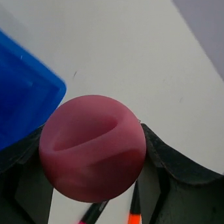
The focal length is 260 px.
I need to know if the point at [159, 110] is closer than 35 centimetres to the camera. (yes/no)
No.

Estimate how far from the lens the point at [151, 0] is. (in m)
The camera is 0.494 metres from the point at [151, 0].

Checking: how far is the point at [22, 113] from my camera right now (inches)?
The depth is 13.4 inches.

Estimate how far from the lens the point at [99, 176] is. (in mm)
It's about 98 millimetres away.

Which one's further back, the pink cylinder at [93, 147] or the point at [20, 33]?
The point at [20, 33] lies farther out.

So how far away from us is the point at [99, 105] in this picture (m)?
Looks like 0.114 metres.

